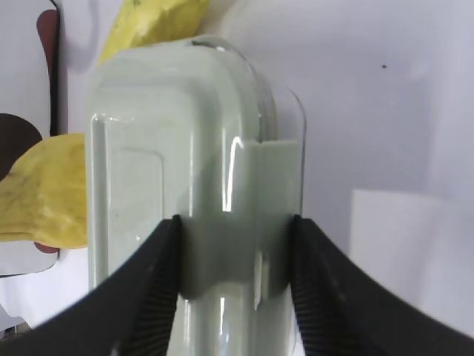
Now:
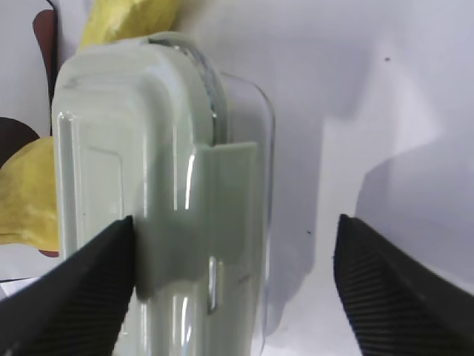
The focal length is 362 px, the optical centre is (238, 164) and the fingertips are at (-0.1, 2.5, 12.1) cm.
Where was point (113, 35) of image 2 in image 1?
[140, 41]
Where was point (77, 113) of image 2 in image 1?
[113, 114]
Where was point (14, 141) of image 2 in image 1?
[19, 139]
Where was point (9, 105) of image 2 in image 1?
[10, 102]
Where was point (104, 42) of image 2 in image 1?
[131, 46]
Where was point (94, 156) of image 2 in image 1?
[130, 156]
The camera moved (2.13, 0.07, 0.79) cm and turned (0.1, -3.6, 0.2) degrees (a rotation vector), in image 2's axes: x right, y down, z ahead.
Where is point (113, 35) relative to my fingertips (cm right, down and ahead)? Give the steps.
Match in image 1: (140, 41)
Lens distortion: small
Corrected for the turn = (140, 41) rotated by (-0.1, 3.6, -0.2) degrees = (164, 44)
Parallax in x = 164 - 113 = 51 px
Pixels from centre = 164 - 238 = -74 px
Depth = (focal length × move right - pixels from centre × move ahead) / parallax = (362 × 2.13 - (-74) × 0.79) / 51 = (771.06 - (-58.46)) / 51 = 829.52 / 51 = 16.3 cm
Right of the camera = (x - centre x) × depth / focal length = (113 - 238) × 16.3 / 362 = -5.6 cm
Down from the camera = (y - centre y) × depth / focal length = (35 - 164) × 16.3 / 362 = -5.8 cm
Offset = (right, down, depth) - fingertips = (-5.6, -5.8, 16.3) - (-0.1, 2.5, 12.1) = (-5.5, -8.3, 4.2) cm
If I closed now, would that point be between the fingertips? no
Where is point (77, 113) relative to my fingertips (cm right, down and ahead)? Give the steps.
Match in image 1: (113, 114)
Lens distortion: small
Corrected for the turn = (113, 114) rotated by (-0.1, 3.6, -0.2) degrees = (138, 116)
Parallax in x = 138 - 77 = 61 px
Pixels from centre = 138 - 238 = -100 px
Depth = (focal length × move right - pixels from centre × move ahead) / parallax = (362 × 2.13 - (-100) × 0.79) / 61 = (771.06 - (-79)) / 61 = 850.06 / 61 = 13.9 cm
Right of the camera = (x - centre x) × depth / focal length = (77 - 238) × 13.9 / 362 = -6.2 cm
Down from the camera = (y - centre y) × depth / focal length = (113 - 164) × 13.9 / 362 = -2.0 cm
Offset = (right, down, depth) - fingertips = (-6.2, -2.0, 13.9) - (-0.1, 2.5, 12.1) = (-6.1, -4.5, 1.8) cm
If I closed now, would that point be between the fingertips? no
